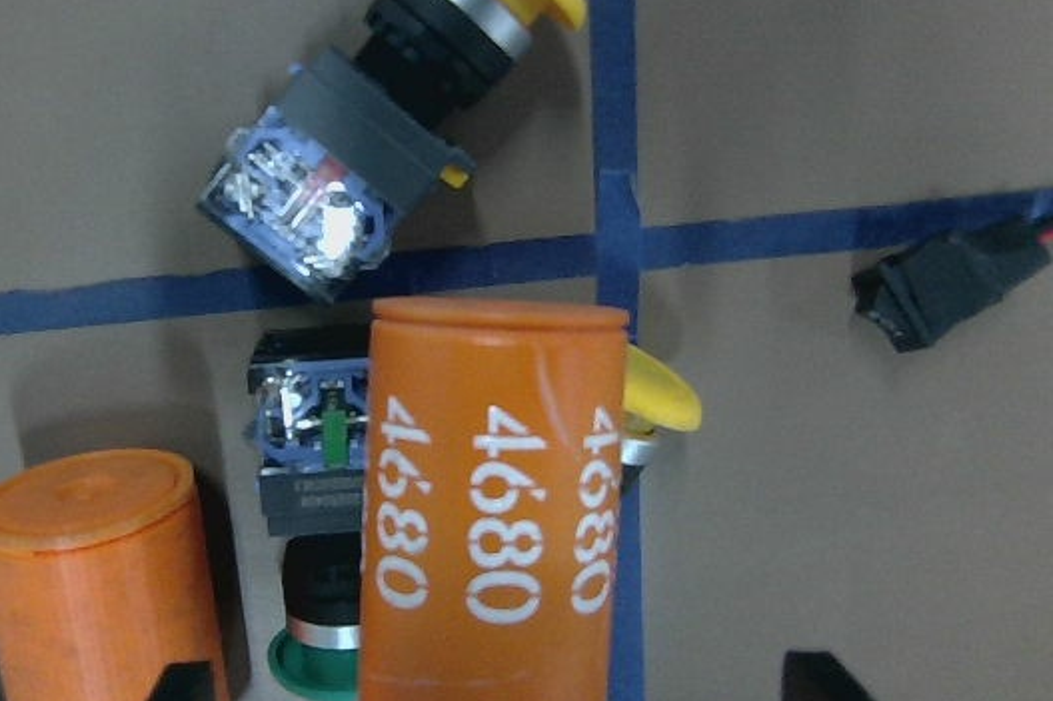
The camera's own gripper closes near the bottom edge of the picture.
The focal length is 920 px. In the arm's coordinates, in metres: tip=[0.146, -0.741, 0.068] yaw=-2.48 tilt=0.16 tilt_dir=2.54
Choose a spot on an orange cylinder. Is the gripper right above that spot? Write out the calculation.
Orange cylinder: at (492, 564)
Where the gripper would land: (490, 676)
Gap right in the picture ~ -0.001 m
Gap up in the picture ~ 0.028 m
Picture right, in the arm's axes = (cos(yaw), sin(yaw)) = (cos(-2.48), sin(-2.48)) = (-0.789, -0.614)
Picture up, in the arm's axes = (-sin(yaw), cos(yaw)) = (0.614, -0.789)
Move = gap right * picture right + gap up * picture up = -0.001 * (-0.789, -0.614) + 0.028 * (0.614, -0.789) = (0.018, -0.021) m
Goal = tip + move = (0.146, -0.741) + (0.018, -0.021) = (0.164, -0.762) m
Length of the move = sqrt(0.018**2 + (-0.021)**2) = 0.028 m
Lined up (within 0.02 m)? 0.028 >= 0.02, so no
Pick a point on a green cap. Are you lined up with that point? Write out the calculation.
Green cap: at (308, 668)
Where the gripper would land: (490, 676)
Gap right in the picture ~ -0.035 m
Gap up in the picture ~ -0.024 m
Picture right, in the arm's axes = (cos(yaw), sin(yaw)) = (cos(-2.48), sin(-2.48)) = (-0.789, -0.614)
Picture up, in the arm's axes = (-sin(yaw), cos(yaw)) = (0.614, -0.789)
Move = gap right * picture right + gap up * picture up = -0.035 * (-0.789, -0.614) + (-0.024) * (0.614, -0.789) = (0.013, 0.040) m
Goal = tip + move = (0.146, -0.741) + (0.013, 0.040) = (0.159, -0.701) m
Length of the move = sqrt(0.013**2 + 0.040**2) = 0.042 m
Lined up (within 0.02 m)? 0.042 >= 0.02, so no
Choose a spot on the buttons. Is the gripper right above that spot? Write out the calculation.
Buttons: at (346, 174)
Where the gripper would land: (490, 676)
Gap right in the picture ~ -0.024 m
Gap up in the picture ~ 0.083 m
Picture right, in the arm's axes = (cos(yaw), sin(yaw)) = (cos(-2.48), sin(-2.48)) = (-0.789, -0.614)
Picture up, in the arm's axes = (-sin(yaw), cos(yaw)) = (0.614, -0.789)
Move = gap right * picture right + gap up * picture up = -0.024 * (-0.789, -0.614) + 0.083 * (0.614, -0.789) = (0.070, -0.051) m
Goal = tip + move = (0.146, -0.741) + (0.070, -0.051) = (0.216, -0.792) m
Length of the move = sqrt(0.070**2 + (-0.051)**2) = 0.087 m
Lined up (within 0.02 m)? 0.087 >= 0.02, so no
